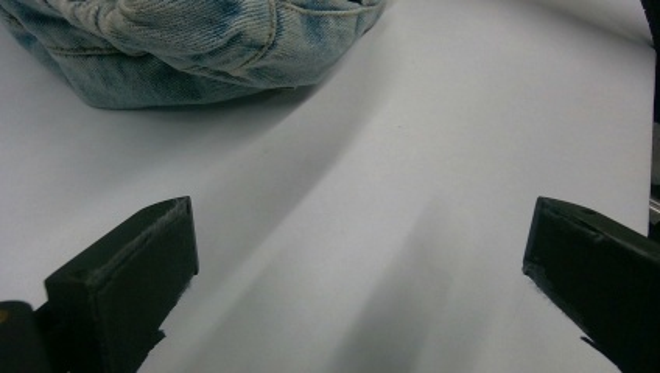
Need the farther of the point at (335,90) and the shorts seen at (193,47) from the camera. Use a full sentence. Of the point at (335,90) and the shorts seen at (193,47), the more remote from the camera is the point at (335,90).
Is the point at (181,306) nearer the camera than the point at (259,120), or is it the reverse? Use a full sentence. Of the point at (181,306) and the point at (259,120), the camera is closer to the point at (181,306).
Does the point at (514,274) lie farther from the camera than the point at (280,348)? Yes
What's the camera depth reading for the point at (531,72)? Measure in cm. No need to be exact. Use a full sentence. The scene depth at the point at (531,72) is 24 centimeters.
Say whether the point at (411,87) is located less than 40 centimeters from the camera that shot this. Yes
How far from the point at (181,306) is the shorts seen at (193,47)? Measure in cm. No need to be exact. Use a full sentence. As the crow flies, the shorts seen at (193,47) to the point at (181,306) is 9 centimeters.
How far would I have to move to get from the point at (335,90) to the point at (411,87) in a straight line? Measure in cm. No need to be exact. Use a full sentence. The distance separating the point at (335,90) and the point at (411,87) is roughly 5 centimeters.
